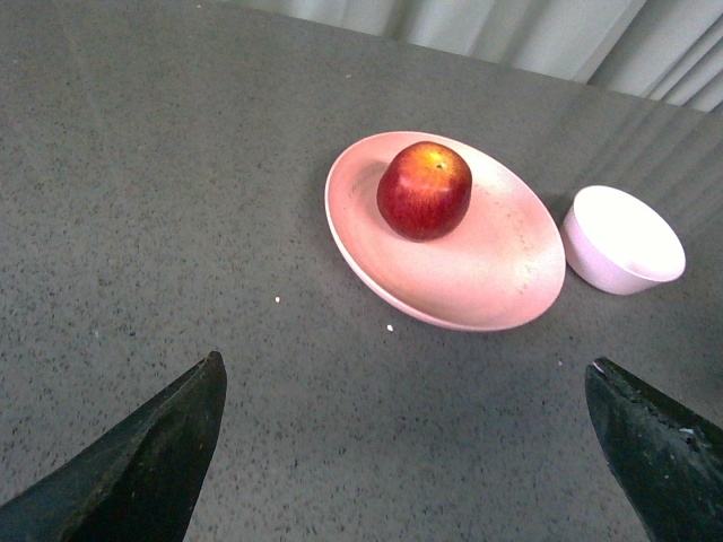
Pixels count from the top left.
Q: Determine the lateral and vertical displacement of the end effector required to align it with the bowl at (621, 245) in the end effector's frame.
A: 25.8 centimeters right, 13.0 centimeters down
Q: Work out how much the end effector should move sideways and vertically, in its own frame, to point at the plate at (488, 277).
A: 10.2 centimeters right, 12.5 centimeters down
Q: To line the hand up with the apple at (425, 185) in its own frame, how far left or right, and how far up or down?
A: 4.1 centimeters right, 4.1 centimeters down
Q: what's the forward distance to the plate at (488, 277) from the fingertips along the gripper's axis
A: ~25.9 centimeters
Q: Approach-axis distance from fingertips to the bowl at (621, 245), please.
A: ~33.3 centimeters
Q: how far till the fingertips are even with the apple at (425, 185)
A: ~25.4 centimeters
